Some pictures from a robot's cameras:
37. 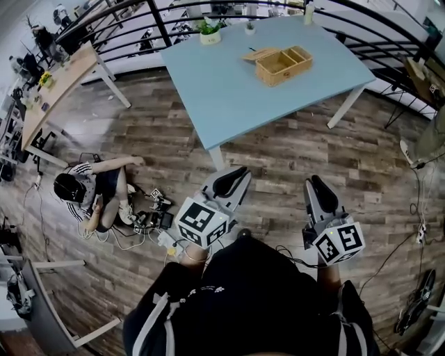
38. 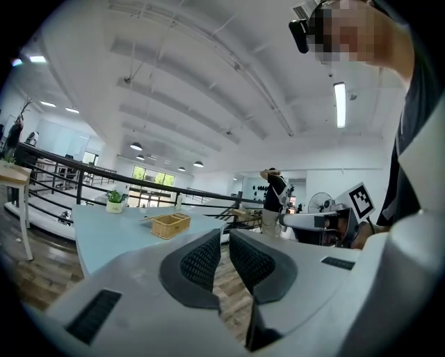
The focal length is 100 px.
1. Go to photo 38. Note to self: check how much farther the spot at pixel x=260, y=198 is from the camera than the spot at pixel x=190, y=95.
It's 2.96m farther away.
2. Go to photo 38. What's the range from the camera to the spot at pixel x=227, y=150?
Estimated at 5.97m.
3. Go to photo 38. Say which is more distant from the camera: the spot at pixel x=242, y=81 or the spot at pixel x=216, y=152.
The spot at pixel x=216, y=152 sits farther back.
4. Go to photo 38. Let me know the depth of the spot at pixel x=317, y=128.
I'd say 2.59m.
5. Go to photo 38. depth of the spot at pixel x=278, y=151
3.67m from the camera.
